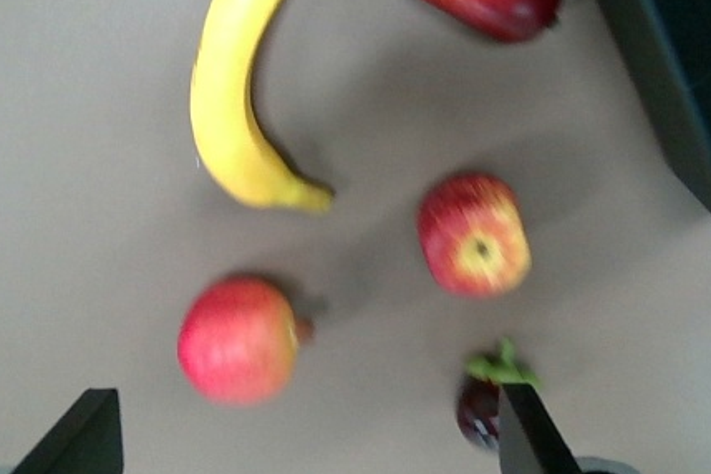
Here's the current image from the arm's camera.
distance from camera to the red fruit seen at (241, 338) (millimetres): 389
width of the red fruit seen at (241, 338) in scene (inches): 2.9
